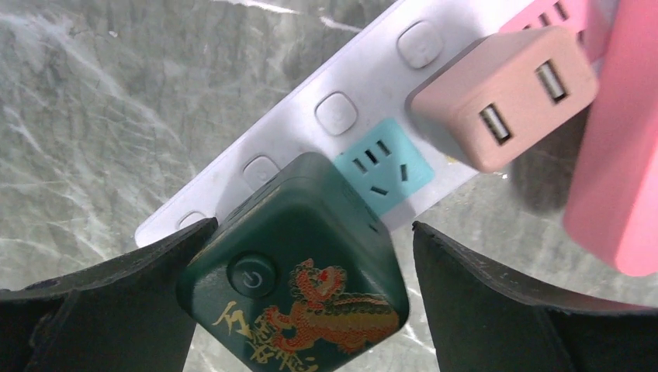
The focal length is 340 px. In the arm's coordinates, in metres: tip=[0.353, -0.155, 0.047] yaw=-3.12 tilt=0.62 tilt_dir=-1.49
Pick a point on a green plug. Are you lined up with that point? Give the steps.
Green plug: at (293, 291)
Going straight down, the gripper lands at: (314, 227)
Offset right in the image ≈ -0.001 m
Offset up in the image ≈ 0.001 m
Image right, in the arm's axes = (cos(yaw), sin(yaw)) = (cos(-3.12), sin(-3.12)) = (-1.000, -0.022)
Image up, in the arm's axes = (-sin(yaw), cos(yaw)) = (0.022, -1.000)
Move = offset right × image right + offset up × image up = -0.001 × (-1.000, -0.022) + 0.001 × (0.022, -1.000) = (0.001, -0.001) m
Goal = tip + move = (0.353, -0.155) + (0.001, -0.001) = (0.354, -0.156) m
Length of the move = √(0.001² + (-0.001)²) = 0.001 m
Lined up (within 0.02 m)? 0.001 < 0.02, so yes
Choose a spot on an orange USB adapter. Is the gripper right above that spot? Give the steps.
Orange USB adapter: at (513, 88)
Going straight down, the gripper lands at: (314, 227)
Offset right in the image ≈ 0.058 m
Offset up in the image ≈ 0.059 m
Image right, in the arm's axes = (cos(yaw), sin(yaw)) = (cos(-3.12), sin(-3.12)) = (-1.000, -0.022)
Image up, in the arm's axes = (-sin(yaw), cos(yaw)) = (0.022, -1.000)
Move = offset right × image right + offset up × image up = 0.058 × (-1.000, -0.022) + 0.059 × (0.022, -1.000) = (-0.057, -0.060) m
Goal = tip + move = (0.353, -0.155) + (-0.057, -0.060) = (0.296, -0.215) m
Length of the move = √((-0.057)² + (-0.060)²) = 0.083 m
Lined up (within 0.02 m)? 0.083 ≥ 0.02, so no
